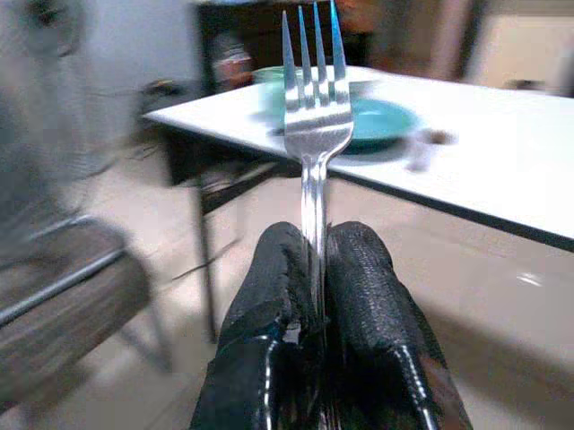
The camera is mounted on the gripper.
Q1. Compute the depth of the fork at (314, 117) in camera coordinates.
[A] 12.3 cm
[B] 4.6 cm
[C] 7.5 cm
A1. A

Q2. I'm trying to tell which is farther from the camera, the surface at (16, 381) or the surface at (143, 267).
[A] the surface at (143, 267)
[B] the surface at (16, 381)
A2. A

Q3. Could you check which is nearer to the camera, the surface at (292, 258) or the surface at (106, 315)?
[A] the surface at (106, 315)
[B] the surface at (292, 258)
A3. B

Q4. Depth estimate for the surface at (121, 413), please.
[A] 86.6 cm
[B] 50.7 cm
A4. A

